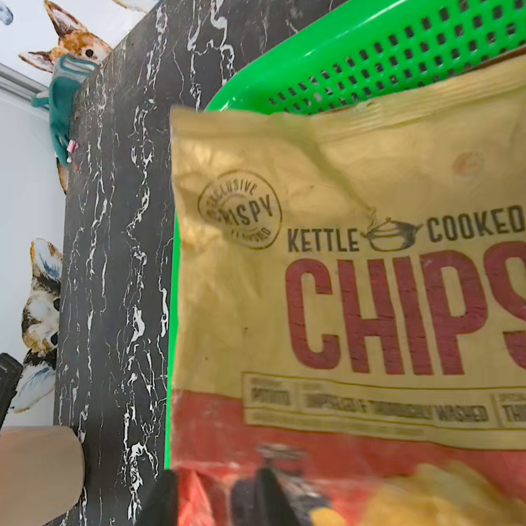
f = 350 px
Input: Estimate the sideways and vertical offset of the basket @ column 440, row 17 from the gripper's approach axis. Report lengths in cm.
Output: Shift 10.6 centimeters right and 11.9 centimeters up.
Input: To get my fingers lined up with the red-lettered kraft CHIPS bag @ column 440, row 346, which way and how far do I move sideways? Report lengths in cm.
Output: Roughly 10.0 centimeters right.
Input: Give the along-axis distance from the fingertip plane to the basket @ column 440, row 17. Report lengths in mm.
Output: 144 millimeters or so.
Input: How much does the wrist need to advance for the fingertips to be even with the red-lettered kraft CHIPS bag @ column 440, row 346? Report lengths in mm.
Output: Around 69 millimeters to go.
